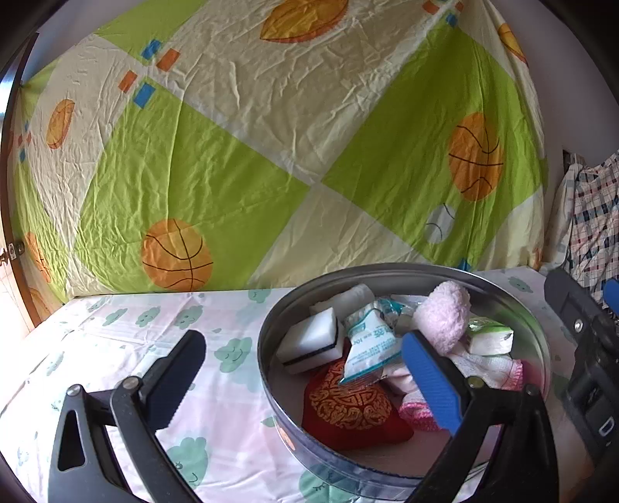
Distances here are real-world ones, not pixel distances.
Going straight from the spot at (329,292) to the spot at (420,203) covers 21.5 centimeters.
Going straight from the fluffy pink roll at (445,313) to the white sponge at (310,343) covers 11.5 centimeters.
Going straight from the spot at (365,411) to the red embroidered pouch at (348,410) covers 1.1 centimeters.
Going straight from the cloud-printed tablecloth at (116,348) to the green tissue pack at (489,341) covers 47.1 centimeters.
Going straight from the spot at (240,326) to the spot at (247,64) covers 38.3 centimeters.
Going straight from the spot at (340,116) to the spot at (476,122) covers 25.3 centimeters.
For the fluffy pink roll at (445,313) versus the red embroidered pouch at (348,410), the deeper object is the fluffy pink roll.
